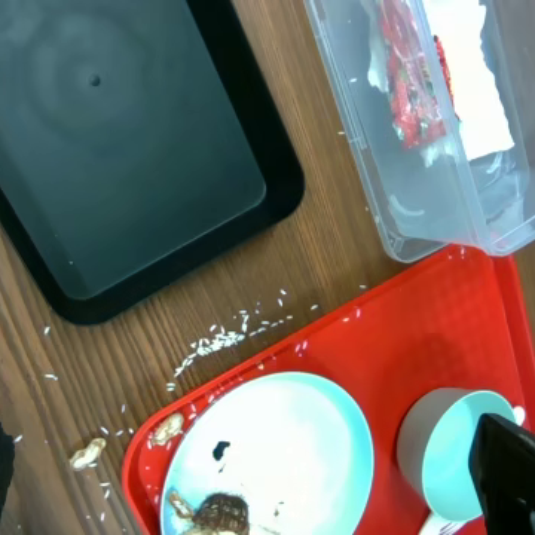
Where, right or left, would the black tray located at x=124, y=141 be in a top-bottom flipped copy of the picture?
Left.
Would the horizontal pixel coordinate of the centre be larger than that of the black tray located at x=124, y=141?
Yes.
